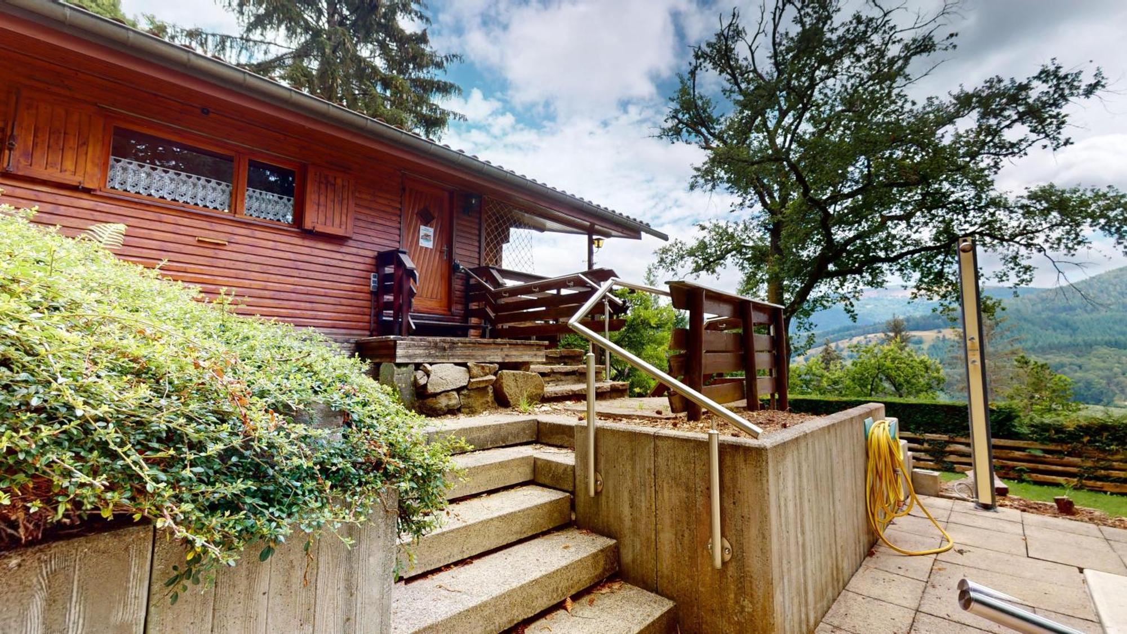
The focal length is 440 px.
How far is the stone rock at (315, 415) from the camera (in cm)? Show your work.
Opposite edges: (295, 412), (344, 422)
True size ≈ 15.1 cm
Apparent size = √((344 - 295)² + (422 - 412)²) = 50 px
Depth = focal length · true size / apparent size = 440 · 15.1 / 50 = 132.9 cm
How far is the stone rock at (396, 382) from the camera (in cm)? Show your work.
Opposite edges: (408, 364), (408, 407)
True size ≈ 37.3 cm
Apparent size = 407 - 364 = 43 px
Depth = focal length · true size / apparent size = 440 · 37.3 / 43 = 381.7 cm
